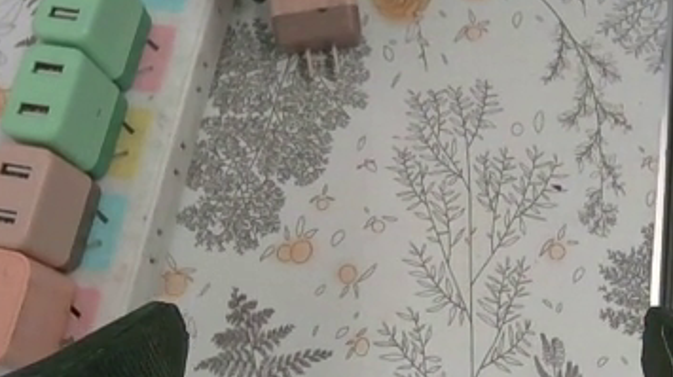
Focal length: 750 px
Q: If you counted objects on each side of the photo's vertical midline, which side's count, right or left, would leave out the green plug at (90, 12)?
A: right
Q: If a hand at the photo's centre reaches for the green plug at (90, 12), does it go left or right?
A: left
